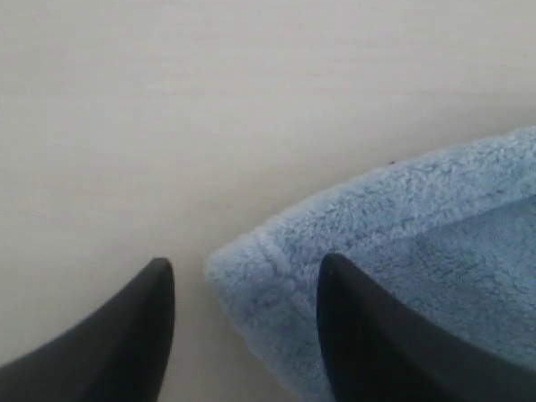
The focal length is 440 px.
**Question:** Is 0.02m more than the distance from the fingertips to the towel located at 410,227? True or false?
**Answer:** False.

